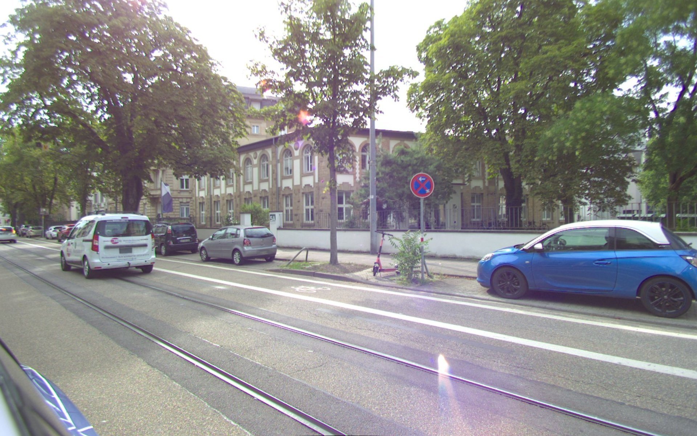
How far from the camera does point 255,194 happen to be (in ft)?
103

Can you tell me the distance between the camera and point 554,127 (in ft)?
53.8

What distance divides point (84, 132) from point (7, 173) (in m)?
29.8

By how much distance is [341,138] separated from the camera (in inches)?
433

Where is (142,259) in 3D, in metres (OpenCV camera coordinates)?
(-5.30, 1.10, 9.59)

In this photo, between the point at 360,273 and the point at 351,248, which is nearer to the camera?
the point at 360,273

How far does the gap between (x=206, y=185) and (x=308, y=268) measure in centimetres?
2944

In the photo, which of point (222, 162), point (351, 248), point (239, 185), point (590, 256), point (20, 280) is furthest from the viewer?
point (239, 185)

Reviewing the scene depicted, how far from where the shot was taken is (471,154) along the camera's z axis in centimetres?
2047

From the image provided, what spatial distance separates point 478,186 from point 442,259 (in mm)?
19346

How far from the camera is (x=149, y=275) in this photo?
10753 millimetres

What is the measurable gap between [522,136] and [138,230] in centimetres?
1784

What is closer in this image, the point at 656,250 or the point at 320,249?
the point at 656,250

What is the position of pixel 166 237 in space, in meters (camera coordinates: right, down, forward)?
(-4.98, 0.57, 10.19)

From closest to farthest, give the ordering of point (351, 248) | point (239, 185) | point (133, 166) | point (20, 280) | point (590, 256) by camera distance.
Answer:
point (590, 256), point (20, 280), point (351, 248), point (133, 166), point (239, 185)

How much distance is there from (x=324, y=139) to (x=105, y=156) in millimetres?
18994

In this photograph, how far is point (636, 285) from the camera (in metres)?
5.76

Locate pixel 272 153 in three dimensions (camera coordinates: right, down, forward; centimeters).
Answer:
(-576, -500, 2964)

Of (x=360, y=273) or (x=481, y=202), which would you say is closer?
(x=360, y=273)

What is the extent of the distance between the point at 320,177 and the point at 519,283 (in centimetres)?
2000

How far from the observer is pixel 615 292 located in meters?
5.96

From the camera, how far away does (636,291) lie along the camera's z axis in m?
5.78

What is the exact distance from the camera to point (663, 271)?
551 centimetres
